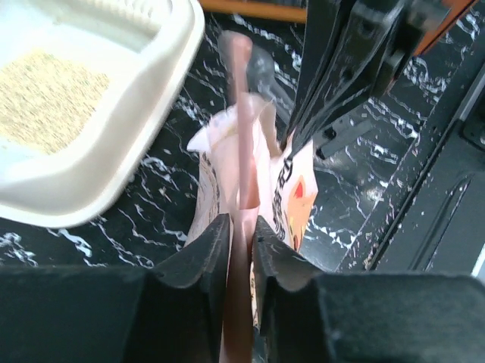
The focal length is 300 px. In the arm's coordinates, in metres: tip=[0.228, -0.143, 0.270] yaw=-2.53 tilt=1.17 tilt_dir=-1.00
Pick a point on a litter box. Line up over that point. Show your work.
Litter box: pixel (130, 29)
Spot straight below the gripper: (225, 256)
Error right in the image ≈ -0.148 m
Error up in the image ≈ 0.315 m
Image right, in the arm's axes = (cos(yaw), sin(yaw)) = (cos(-2.53), sin(-2.53)) = (-0.819, -0.574)
Image up, in the arm's axes = (-sin(yaw), cos(yaw)) = (0.574, -0.819)
Move = error right × image right + error up × image up = -0.148 × (-0.819, -0.574) + 0.315 × (0.574, -0.819) = (0.302, -0.173) m
New position = tip + move = (0.228, -0.143) + (0.302, -0.173) = (0.530, -0.316) m
Distance to move = √(0.302² + (-0.173)²) = 0.348 m
Lined up before moving (within 0.02 m)? 0.348 ≥ 0.02, so no
